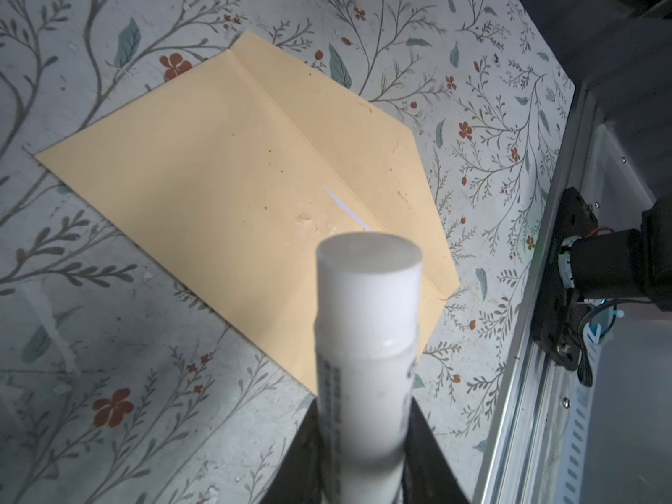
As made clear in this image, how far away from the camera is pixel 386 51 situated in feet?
0.78

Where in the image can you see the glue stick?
(368, 332)

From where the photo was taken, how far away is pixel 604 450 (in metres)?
0.28

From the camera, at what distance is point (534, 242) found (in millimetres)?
285

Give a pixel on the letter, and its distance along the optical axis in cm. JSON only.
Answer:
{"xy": [344, 208], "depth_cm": 19.3}

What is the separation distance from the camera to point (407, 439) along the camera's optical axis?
0.241ft

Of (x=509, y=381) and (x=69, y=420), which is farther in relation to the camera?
(x=509, y=381)

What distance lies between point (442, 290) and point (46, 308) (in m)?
0.22

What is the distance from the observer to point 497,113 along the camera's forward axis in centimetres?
29.2

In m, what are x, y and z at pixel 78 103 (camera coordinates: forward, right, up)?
(0.146, -0.121, 0.065)

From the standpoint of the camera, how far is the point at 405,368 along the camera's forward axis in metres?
0.06

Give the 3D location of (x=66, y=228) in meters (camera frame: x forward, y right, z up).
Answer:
(0.137, -0.118, 0.010)

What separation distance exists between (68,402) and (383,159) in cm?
19.8

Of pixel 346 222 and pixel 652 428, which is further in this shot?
pixel 652 428

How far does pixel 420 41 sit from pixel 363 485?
0.31m

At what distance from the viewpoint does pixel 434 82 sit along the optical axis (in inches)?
10.11

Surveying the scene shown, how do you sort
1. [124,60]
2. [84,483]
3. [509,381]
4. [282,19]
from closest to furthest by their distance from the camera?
[84,483] → [124,60] → [282,19] → [509,381]

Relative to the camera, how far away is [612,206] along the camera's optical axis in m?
0.38

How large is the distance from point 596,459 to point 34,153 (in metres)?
0.49
